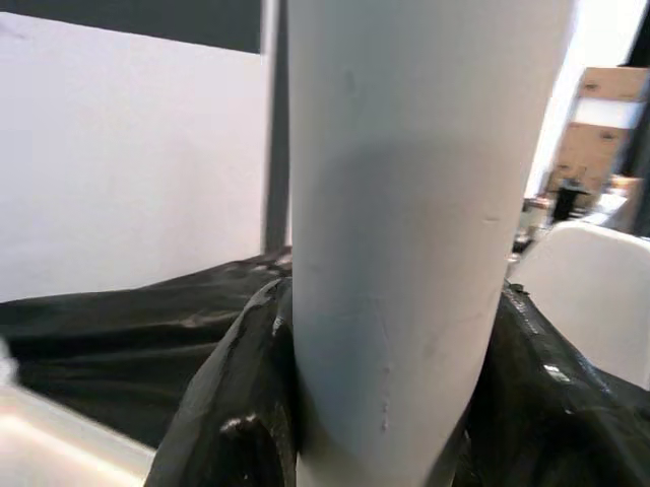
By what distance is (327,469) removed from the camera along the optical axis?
6.6 cm

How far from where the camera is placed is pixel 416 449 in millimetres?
63

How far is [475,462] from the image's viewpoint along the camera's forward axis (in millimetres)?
64

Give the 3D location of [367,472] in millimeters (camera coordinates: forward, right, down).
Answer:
(64, 6, 36)

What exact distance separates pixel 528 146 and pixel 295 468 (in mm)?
60

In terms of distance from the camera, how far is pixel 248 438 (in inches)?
2.16

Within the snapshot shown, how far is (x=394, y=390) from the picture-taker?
5.9 cm

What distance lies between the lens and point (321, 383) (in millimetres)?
63

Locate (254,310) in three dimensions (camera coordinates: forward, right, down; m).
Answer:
(0.071, -0.013, 0.012)

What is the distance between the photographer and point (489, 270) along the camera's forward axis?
0.057m

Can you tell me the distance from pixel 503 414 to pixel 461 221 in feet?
0.098

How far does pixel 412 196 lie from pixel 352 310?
0.017 metres

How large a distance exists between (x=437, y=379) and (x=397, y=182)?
29mm

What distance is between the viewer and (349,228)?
5.5 centimetres

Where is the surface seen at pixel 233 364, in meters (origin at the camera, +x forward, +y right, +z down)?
(0.060, -0.014, 0.018)

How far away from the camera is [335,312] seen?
0.058m
